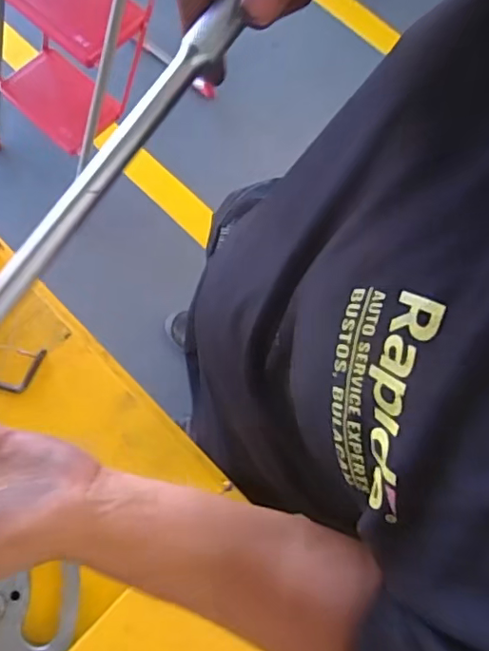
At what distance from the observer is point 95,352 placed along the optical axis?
594 millimetres

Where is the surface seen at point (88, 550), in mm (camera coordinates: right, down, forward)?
(-90, 128, 298)

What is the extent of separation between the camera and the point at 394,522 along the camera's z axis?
22.7 cm

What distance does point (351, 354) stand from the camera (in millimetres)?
255

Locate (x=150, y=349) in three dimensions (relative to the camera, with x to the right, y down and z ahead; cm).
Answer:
(-26.1, 6.3, 142.4)

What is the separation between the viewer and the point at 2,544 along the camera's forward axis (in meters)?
0.265

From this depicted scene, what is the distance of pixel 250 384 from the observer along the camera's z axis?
1.336 feet

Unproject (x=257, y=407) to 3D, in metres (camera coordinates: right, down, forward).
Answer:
(0.006, 0.060, 0.405)

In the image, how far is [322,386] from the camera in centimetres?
27.5

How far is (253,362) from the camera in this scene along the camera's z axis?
391 mm

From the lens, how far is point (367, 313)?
0.251 meters

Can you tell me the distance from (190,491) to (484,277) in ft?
0.732

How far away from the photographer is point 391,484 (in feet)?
0.738
